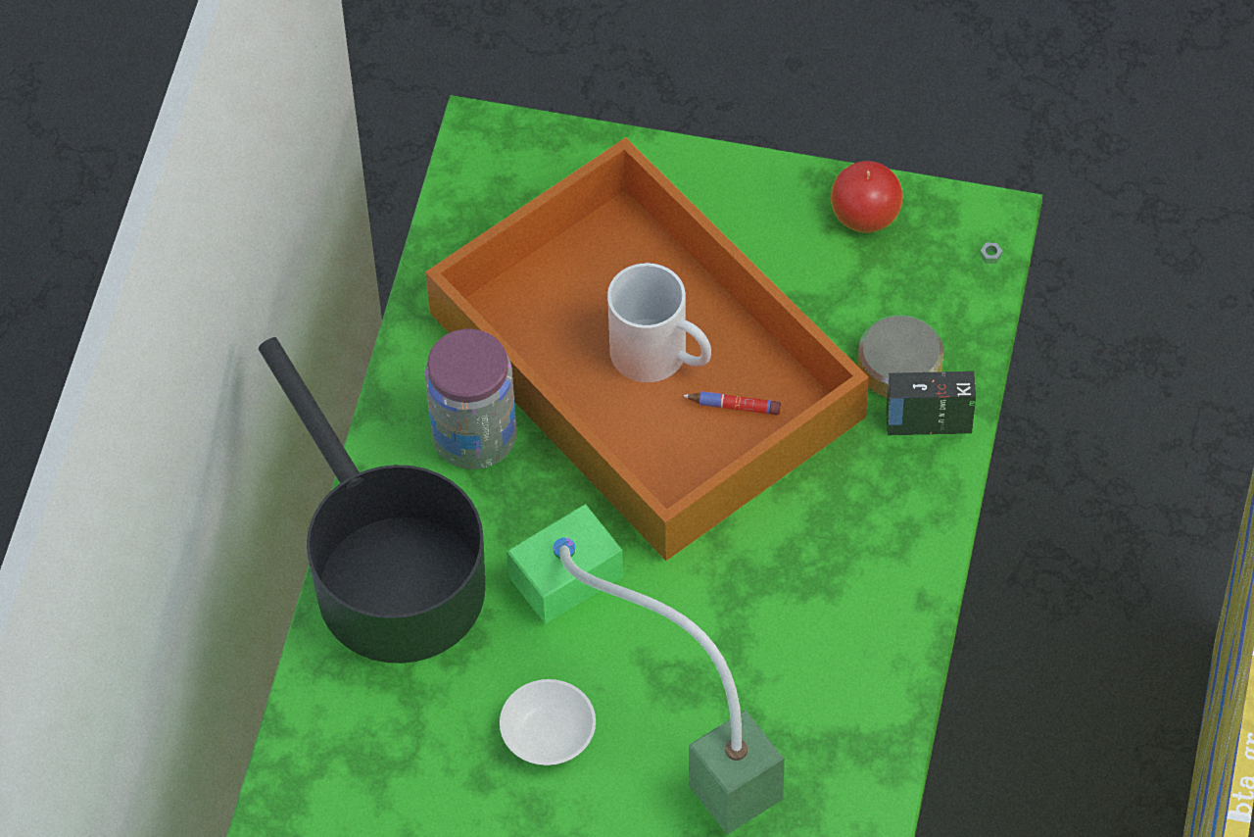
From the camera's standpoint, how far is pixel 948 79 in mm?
5299

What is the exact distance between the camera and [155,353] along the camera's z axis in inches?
142.71

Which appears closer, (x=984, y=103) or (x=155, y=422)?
(x=155, y=422)

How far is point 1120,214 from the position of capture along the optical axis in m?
5.180

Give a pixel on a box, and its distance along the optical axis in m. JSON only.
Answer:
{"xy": [931, 403], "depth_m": 3.927}

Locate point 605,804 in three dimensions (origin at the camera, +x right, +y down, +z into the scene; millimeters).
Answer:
(-20, 365, 3767)

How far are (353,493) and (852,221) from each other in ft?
1.975

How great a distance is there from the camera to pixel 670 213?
4074mm

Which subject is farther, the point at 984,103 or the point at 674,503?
the point at 984,103

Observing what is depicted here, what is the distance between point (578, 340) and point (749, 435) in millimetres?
207

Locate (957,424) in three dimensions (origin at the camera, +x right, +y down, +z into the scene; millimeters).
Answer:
(329, 6, 3962)

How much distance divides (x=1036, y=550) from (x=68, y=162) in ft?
4.539

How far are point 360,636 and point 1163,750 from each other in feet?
4.332

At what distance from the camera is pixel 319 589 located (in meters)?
3.804

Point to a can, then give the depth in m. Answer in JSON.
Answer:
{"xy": [898, 350], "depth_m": 3.989}

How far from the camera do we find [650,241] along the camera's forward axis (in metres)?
4.103

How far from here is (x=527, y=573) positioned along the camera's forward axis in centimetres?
383.8

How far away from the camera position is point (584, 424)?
12.804 feet

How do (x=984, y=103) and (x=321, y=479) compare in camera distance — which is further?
(x=984, y=103)
